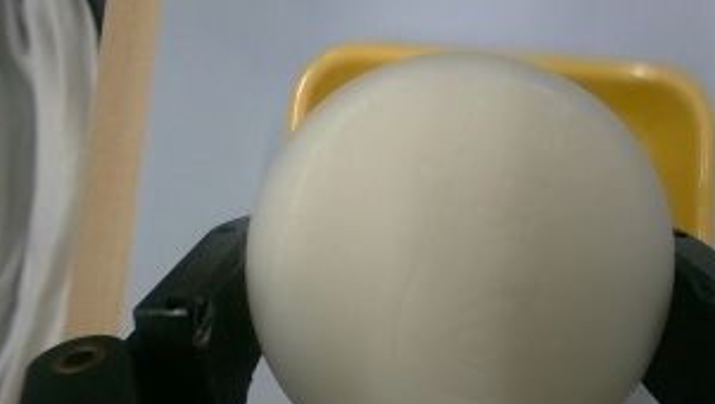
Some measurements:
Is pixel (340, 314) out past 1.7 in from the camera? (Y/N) Y.
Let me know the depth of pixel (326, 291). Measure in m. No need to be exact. About 0.06 m from the camera.
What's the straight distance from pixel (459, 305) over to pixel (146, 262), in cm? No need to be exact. I'd say 16 cm.
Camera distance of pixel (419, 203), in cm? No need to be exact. Its depth is about 6 cm.
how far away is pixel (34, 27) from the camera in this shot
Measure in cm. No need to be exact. Roughly 25 cm.
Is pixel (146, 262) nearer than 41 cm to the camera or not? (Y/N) Y.
